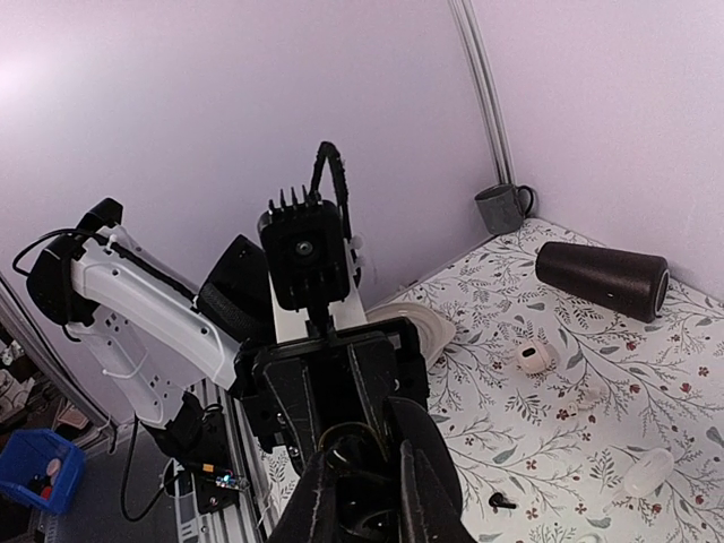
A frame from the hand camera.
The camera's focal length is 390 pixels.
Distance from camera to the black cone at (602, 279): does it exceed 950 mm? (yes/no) No
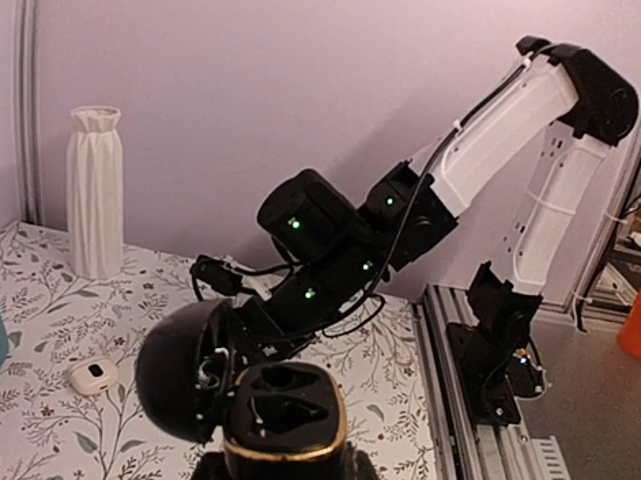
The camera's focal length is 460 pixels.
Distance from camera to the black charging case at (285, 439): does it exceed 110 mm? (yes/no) No
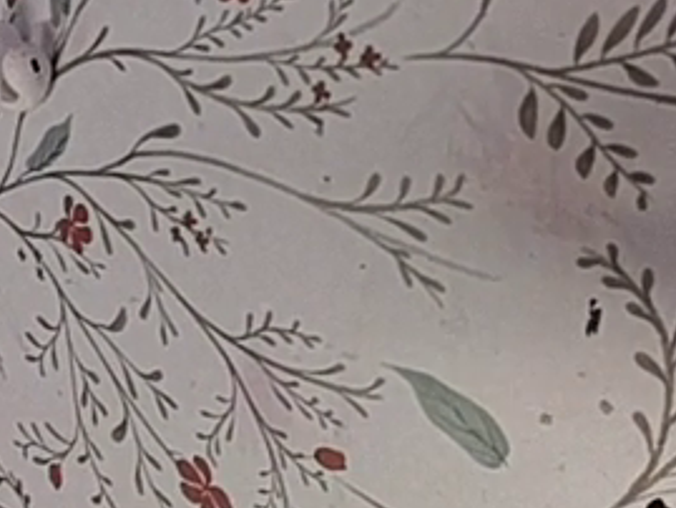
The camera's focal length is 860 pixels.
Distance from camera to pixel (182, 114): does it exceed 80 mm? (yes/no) Yes
